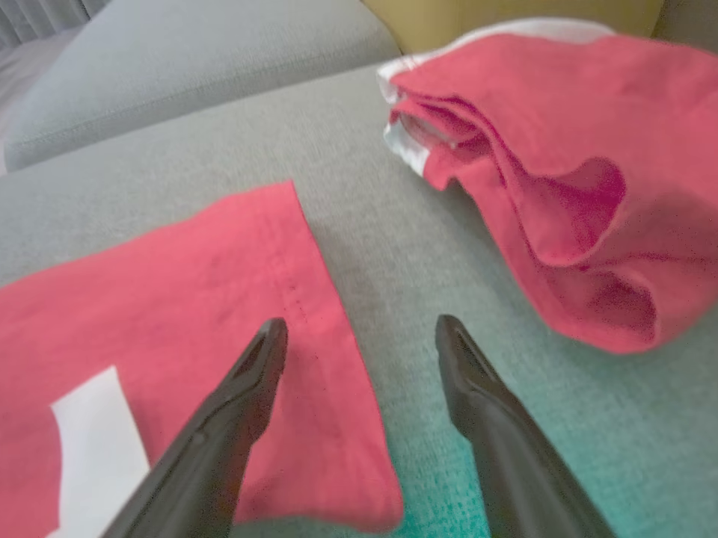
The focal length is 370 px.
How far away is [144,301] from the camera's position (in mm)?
136

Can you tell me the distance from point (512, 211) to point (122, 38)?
0.67 m

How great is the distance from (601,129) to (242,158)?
17.6 cm

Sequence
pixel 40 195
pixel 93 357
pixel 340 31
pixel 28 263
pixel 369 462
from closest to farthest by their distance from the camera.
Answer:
pixel 369 462, pixel 93 357, pixel 28 263, pixel 40 195, pixel 340 31

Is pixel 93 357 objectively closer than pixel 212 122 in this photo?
Yes

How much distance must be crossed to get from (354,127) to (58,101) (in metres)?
0.47

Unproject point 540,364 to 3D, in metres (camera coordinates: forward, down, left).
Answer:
(0.114, 0.030, -0.057)

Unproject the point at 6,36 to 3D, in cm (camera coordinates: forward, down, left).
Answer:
(272.6, -176.2, 265.3)

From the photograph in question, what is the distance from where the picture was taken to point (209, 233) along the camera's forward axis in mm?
149

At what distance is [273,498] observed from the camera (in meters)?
0.09

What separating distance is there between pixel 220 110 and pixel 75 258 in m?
0.17

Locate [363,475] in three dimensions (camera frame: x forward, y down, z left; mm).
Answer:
(92, 54, -1)

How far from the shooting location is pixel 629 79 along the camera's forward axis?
16.6 cm

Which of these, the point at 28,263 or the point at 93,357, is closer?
the point at 93,357

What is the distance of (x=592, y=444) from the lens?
98 millimetres

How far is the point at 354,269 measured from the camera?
14.7 cm

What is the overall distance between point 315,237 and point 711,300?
0.14 metres

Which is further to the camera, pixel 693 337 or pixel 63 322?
pixel 63 322

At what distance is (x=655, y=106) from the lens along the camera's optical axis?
159mm

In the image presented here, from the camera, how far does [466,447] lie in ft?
0.33

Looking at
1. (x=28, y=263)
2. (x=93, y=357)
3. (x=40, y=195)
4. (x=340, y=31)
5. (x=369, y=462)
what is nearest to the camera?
(x=369, y=462)

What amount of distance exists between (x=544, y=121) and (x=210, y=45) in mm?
501

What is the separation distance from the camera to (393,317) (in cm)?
13.0
